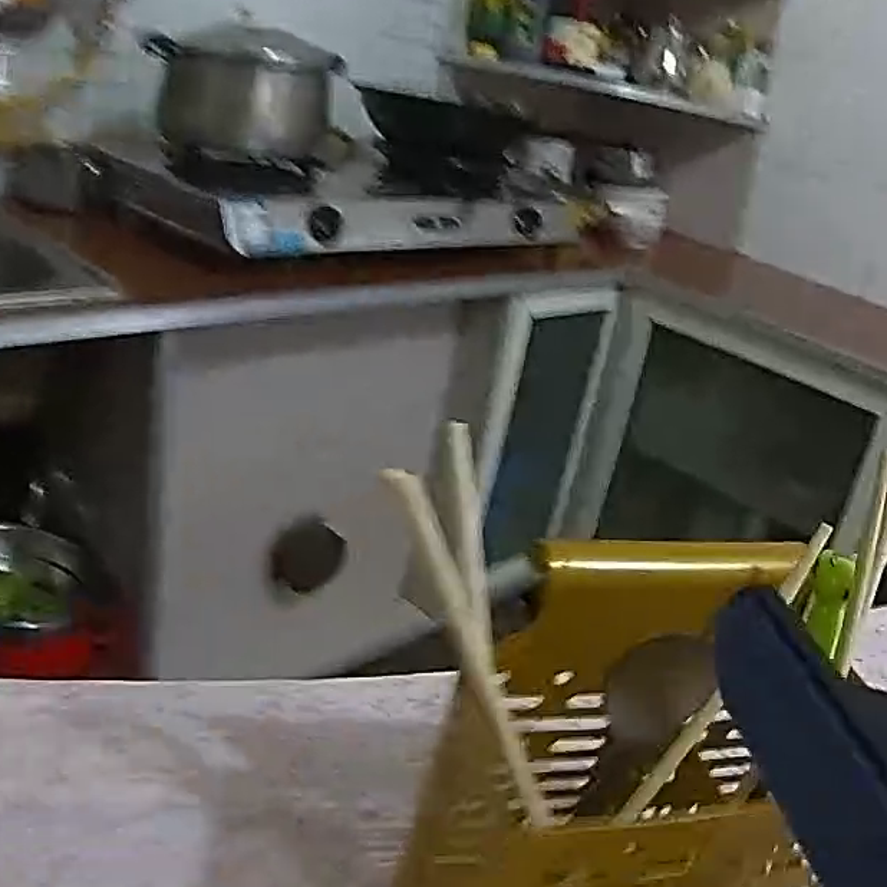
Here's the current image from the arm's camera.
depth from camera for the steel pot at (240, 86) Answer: 1.120 m
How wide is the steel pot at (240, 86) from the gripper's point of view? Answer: 0.228 m
